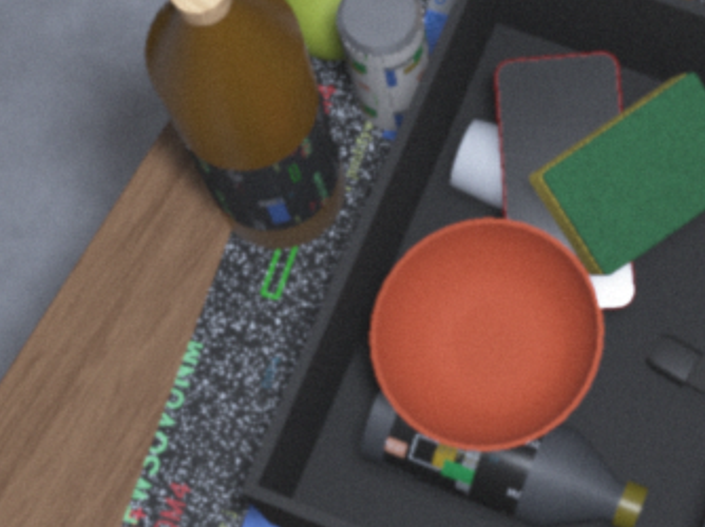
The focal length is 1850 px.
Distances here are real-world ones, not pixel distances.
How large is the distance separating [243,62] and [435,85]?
0.19m

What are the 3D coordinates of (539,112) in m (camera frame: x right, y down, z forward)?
(0.116, -0.094, 1.150)

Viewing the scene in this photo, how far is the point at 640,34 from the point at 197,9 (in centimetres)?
35.5

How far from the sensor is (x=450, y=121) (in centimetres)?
123.1

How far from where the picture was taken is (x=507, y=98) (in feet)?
3.78

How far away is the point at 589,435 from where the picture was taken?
3.845ft

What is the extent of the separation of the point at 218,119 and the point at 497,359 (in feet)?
0.79

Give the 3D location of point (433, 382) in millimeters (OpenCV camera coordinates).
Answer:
(50, 73, 1127)

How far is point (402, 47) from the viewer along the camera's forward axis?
3.687 feet

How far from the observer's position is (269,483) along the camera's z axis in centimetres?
109.5

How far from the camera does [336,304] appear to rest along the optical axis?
109.5 cm

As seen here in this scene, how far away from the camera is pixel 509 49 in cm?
125.5

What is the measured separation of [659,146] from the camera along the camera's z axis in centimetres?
111.1

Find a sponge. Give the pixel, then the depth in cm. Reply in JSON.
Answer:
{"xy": [642, 176], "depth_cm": 110.9}
